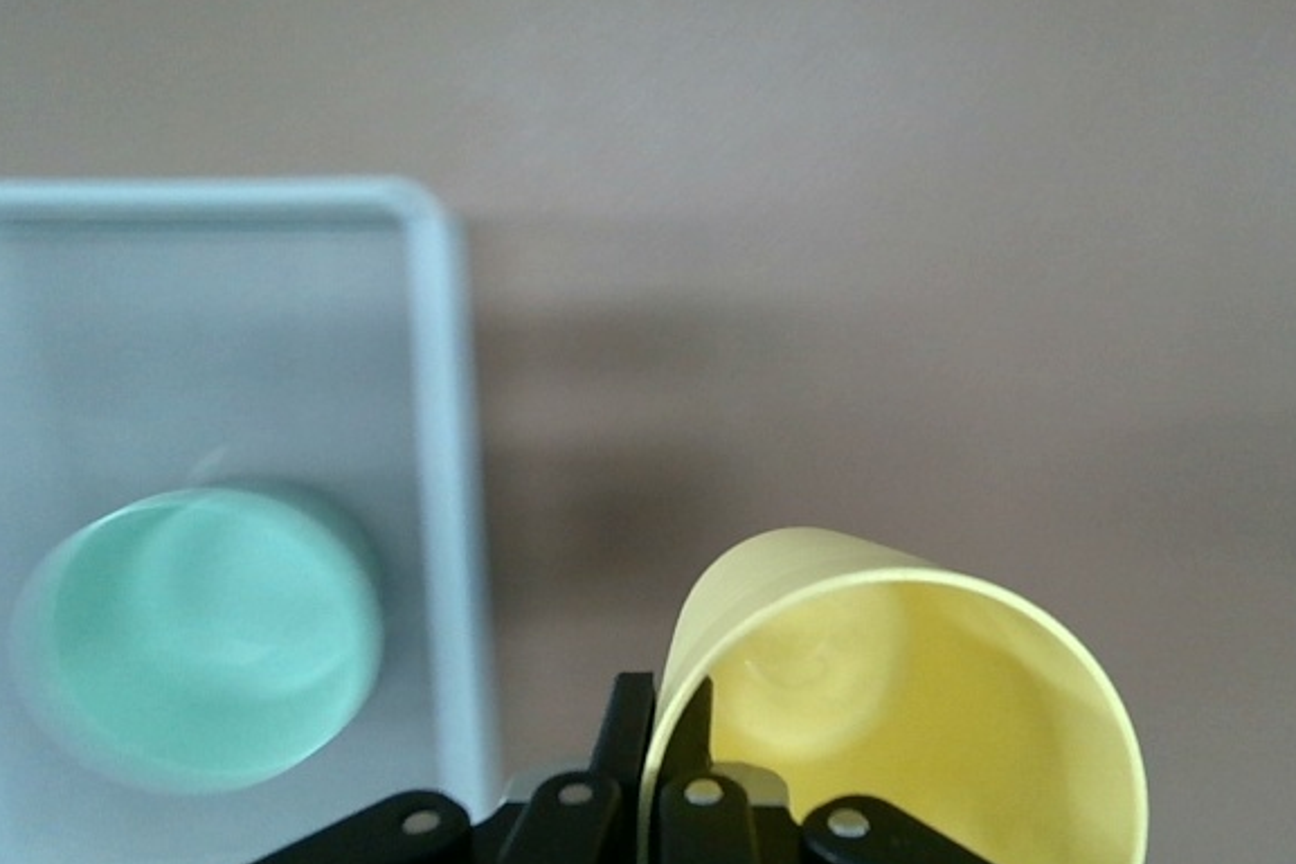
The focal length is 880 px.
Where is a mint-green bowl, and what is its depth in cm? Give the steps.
Location: (203, 635)
Endpoints: (10, 641), (383, 641)
Size in pixels = 383 - 10 = 373 px
True size ≈ 15.7 cm
Distance = focal length · true size / size in pixels = 880 · 15.7 / 373 = 37.0 cm
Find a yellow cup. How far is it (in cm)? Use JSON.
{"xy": [934, 700], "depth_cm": 19.0}
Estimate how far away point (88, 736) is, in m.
0.349
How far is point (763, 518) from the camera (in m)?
0.402
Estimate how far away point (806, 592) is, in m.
0.134
